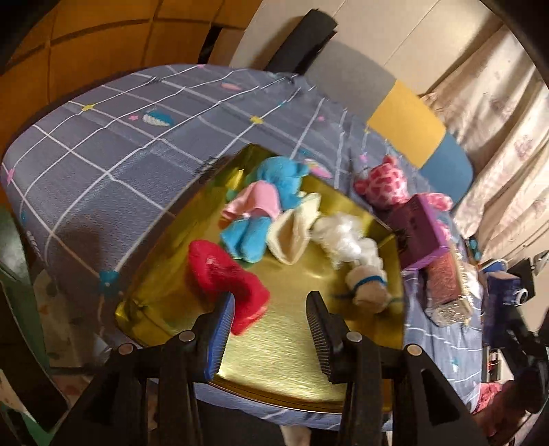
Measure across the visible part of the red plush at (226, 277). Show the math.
Physical size ≈ 8.8 cm
Endpoints: (199, 239), (256, 320)
Size in the image = √((256 - 199)² + (320 - 239)²) = 99 px
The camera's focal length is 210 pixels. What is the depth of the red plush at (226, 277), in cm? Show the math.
Distance from the camera = focal length × physical size / size in the image = 210 × 8.8 / 99 = 18.7 cm
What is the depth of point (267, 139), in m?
0.39
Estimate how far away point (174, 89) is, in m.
0.37
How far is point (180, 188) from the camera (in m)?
0.24
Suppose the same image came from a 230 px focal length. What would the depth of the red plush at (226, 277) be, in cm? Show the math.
Distance from the camera = focal length × physical size / size in the image = 230 × 8.8 / 99 = 20.4 cm
